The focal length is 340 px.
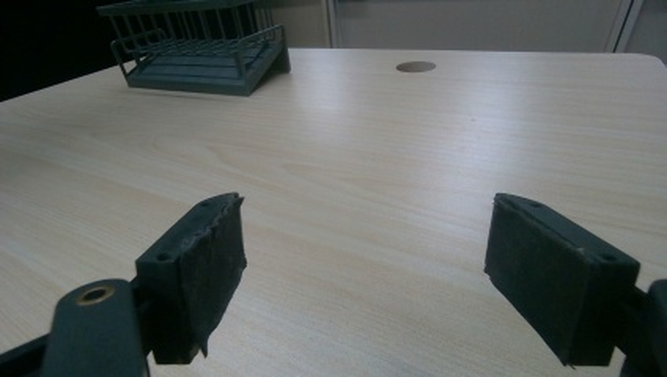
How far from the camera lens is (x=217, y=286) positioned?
78 millimetres

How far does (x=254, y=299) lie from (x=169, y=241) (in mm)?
105

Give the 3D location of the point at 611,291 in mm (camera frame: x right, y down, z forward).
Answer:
(51, 19, 62)

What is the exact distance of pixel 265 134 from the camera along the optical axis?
1.029ft

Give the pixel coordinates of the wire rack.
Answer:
[200, 43]

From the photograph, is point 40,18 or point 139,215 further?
point 40,18

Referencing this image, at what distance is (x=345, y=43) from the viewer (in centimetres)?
176.4

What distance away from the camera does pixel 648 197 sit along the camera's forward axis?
195 mm

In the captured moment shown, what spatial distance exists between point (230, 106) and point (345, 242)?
0.256 meters

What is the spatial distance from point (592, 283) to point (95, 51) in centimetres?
103.8

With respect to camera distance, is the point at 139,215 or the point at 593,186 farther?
the point at 139,215

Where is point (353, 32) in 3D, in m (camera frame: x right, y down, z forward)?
(0.101, -0.784, 1.710)

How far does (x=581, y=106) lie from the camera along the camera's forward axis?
298mm

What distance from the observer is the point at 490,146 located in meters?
0.257

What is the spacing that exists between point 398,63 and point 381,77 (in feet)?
0.185

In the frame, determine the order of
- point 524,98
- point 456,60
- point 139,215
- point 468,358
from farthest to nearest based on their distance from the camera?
point 456,60, point 524,98, point 139,215, point 468,358

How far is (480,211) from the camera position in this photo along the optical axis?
0.200 metres

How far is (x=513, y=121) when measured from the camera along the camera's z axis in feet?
0.937
